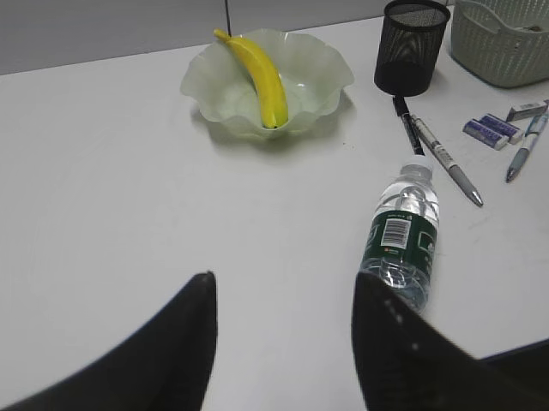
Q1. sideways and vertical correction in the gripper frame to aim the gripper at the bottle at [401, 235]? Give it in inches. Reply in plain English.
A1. It's 4.1 inches to the right and 3.5 inches down in the gripper's frame.

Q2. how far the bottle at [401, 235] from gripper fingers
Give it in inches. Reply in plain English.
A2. The bottle at [401, 235] is 10.2 inches away.

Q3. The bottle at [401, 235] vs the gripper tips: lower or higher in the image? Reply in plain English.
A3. The bottle at [401, 235] is higher in the image.

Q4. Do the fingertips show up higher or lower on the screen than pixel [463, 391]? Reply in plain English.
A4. In the picture, the fingertips appear higher than pixel [463, 391].

